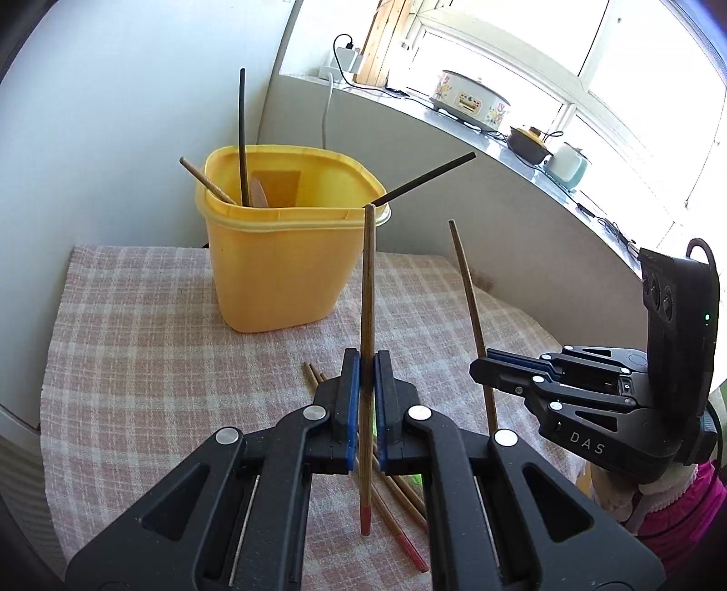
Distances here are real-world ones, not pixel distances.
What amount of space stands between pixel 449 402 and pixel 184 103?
487 millimetres

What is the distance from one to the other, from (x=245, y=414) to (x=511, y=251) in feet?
1.51

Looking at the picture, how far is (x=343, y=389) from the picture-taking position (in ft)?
0.30

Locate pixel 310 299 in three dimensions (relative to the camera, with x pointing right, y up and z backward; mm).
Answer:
(-48, -10, -243)

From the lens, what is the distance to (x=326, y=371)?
0.818 feet

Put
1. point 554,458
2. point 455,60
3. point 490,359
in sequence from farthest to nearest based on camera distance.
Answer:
point 455,60 → point 554,458 → point 490,359

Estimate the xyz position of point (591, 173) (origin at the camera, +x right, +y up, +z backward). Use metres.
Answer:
(0.996, 0.498, -0.847)

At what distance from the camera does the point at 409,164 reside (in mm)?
412

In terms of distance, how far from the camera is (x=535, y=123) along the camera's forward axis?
33.16 inches

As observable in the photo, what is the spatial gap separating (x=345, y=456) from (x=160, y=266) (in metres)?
0.30

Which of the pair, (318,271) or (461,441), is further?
(318,271)

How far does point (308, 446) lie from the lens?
0.223 ft

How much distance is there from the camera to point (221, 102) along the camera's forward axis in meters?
0.31

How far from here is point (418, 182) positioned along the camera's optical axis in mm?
184

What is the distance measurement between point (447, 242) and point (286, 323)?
32.7 cm

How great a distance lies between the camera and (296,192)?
0.871 ft

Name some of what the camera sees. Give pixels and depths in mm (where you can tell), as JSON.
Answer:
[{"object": "wooden chopstick", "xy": [369, 272]}, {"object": "white wall", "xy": [113, 113]}, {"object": "pink sleeve", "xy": [682, 510]}, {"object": "yellow bin", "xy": [272, 263], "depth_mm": 184}, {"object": "sill", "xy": [419, 108]}, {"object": "checked cloth", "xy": [136, 363], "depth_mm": 178}]

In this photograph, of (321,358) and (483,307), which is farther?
(483,307)
